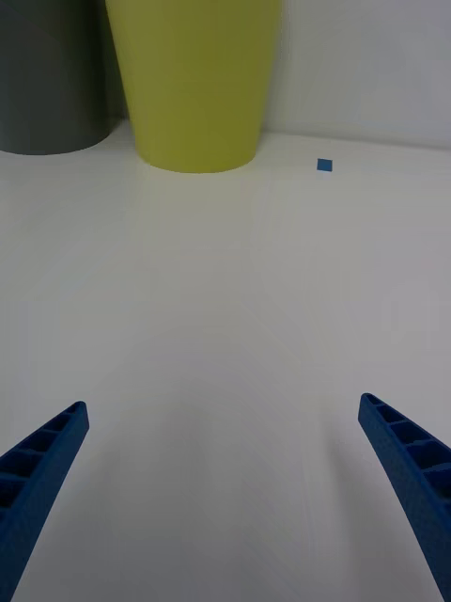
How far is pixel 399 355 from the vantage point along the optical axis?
243 mm

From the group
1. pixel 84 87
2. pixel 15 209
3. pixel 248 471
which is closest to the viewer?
pixel 248 471

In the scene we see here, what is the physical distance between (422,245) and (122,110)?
479 millimetres

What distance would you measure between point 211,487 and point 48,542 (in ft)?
0.243

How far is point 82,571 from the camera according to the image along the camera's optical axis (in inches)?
5.90

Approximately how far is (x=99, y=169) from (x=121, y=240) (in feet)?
0.520

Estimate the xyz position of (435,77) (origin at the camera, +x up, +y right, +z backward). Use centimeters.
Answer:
(29.8, 28.2, -48.1)

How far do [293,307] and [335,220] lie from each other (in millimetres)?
143

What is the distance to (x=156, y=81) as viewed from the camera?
1.216 ft

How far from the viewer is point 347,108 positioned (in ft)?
1.713

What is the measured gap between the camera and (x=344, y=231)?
0.355 metres

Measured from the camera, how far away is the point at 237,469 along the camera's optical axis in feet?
0.603

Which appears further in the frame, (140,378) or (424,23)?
(424,23)

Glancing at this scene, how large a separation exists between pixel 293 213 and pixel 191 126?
5.85 inches

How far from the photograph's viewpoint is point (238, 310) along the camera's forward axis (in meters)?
0.268

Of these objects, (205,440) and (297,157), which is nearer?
(205,440)

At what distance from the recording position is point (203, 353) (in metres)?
0.238

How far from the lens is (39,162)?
1.463 feet

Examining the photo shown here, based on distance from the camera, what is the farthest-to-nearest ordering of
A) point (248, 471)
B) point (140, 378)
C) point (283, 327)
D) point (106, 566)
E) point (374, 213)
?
point (374, 213), point (283, 327), point (140, 378), point (248, 471), point (106, 566)

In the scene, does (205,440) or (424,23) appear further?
(424,23)

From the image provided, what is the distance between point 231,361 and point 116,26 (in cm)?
34.9

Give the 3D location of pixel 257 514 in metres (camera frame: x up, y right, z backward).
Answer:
(-0.097, 0.017, -0.169)

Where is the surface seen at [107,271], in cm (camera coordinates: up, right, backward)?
(2.6, -9.1, -29.5)
